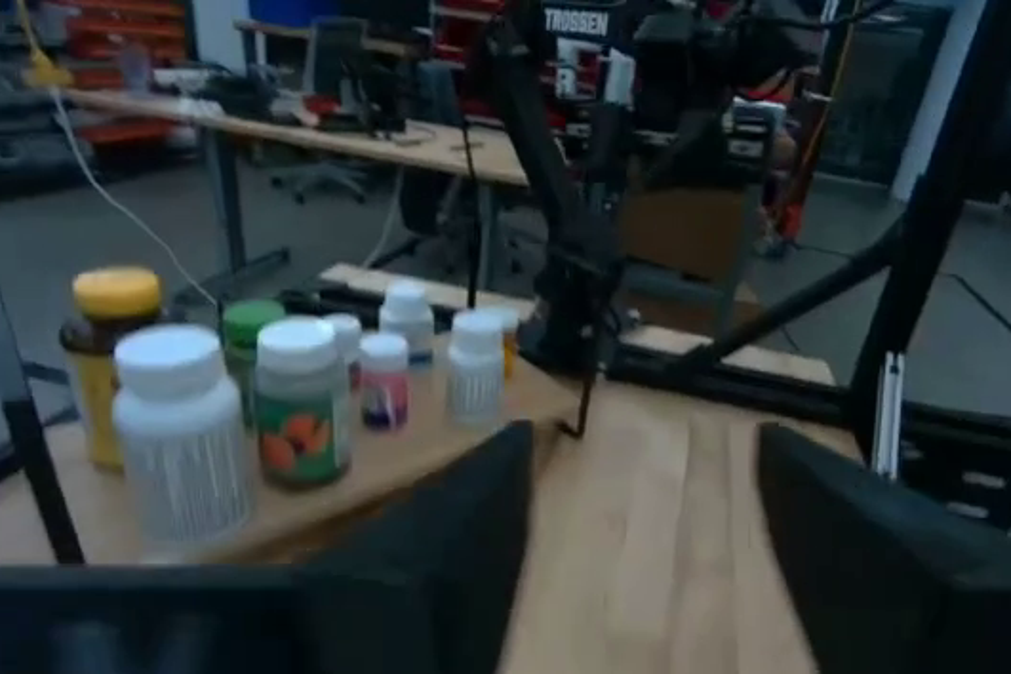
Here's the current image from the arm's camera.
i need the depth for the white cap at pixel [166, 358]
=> 34.0 cm
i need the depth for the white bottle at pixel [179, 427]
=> 34.9 cm
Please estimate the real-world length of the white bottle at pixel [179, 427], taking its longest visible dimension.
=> 13.5 cm
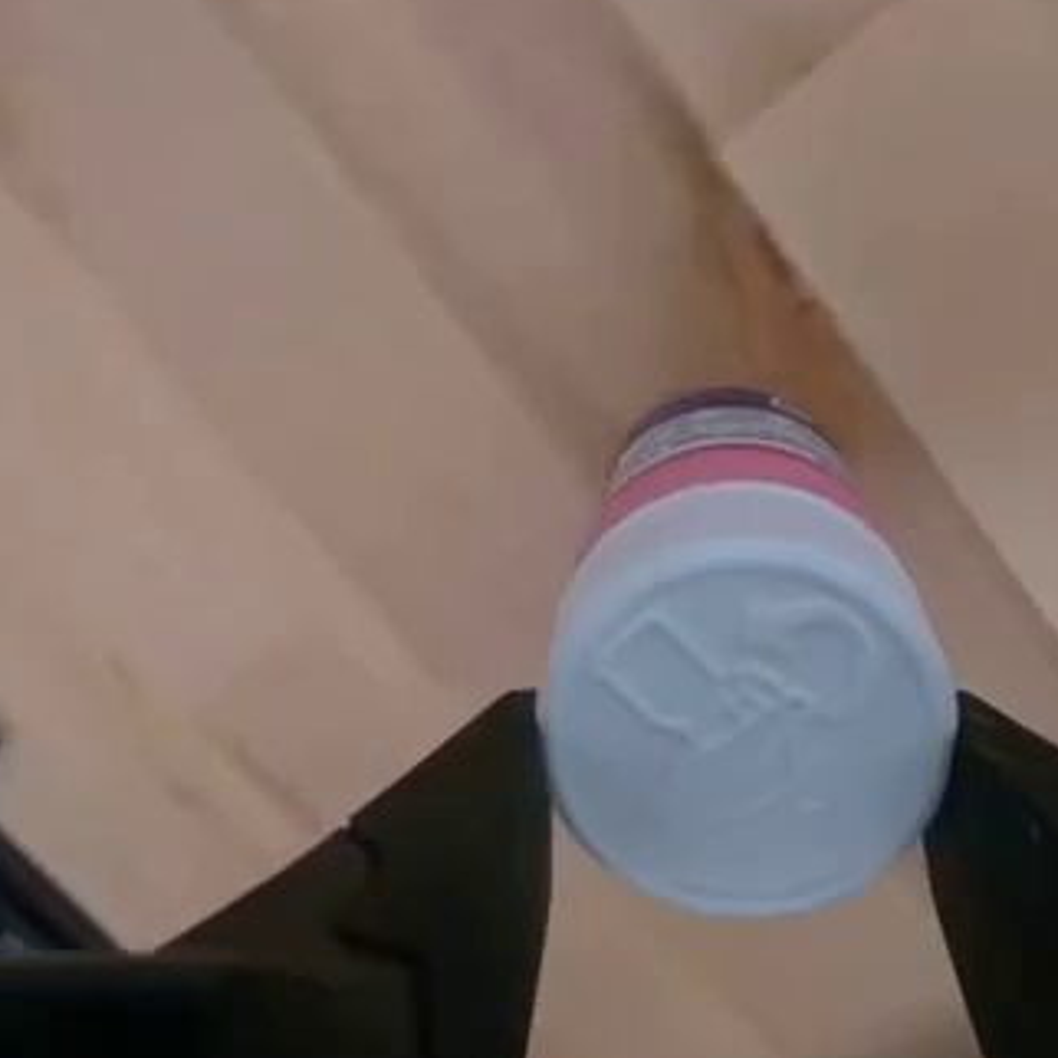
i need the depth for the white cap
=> 8.9 cm
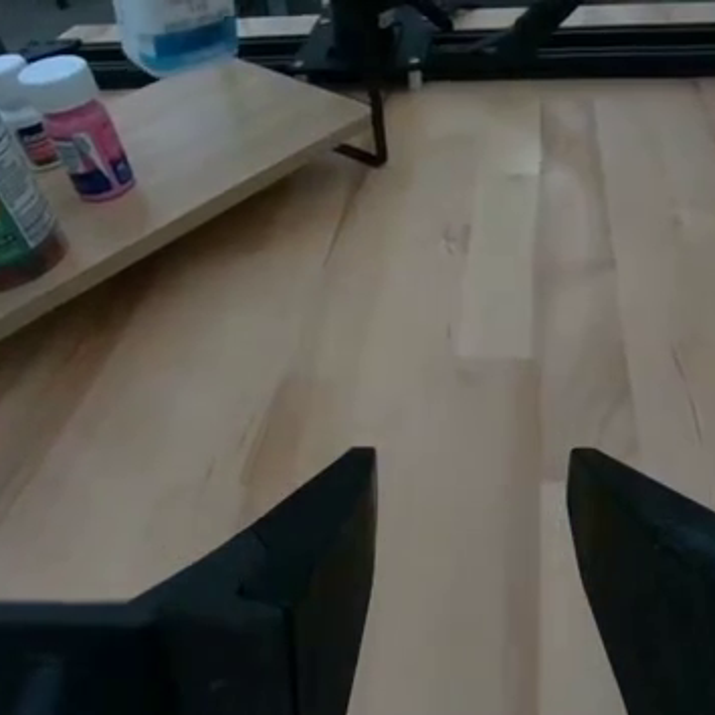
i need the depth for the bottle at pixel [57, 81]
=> 36.1 cm
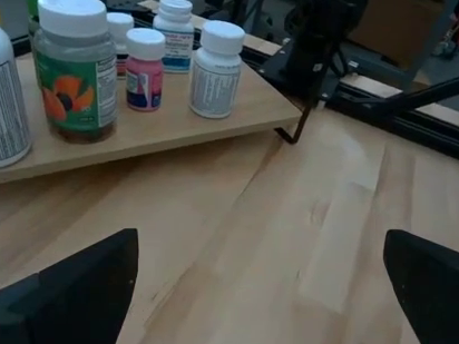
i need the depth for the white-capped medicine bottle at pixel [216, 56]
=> 36.8 cm
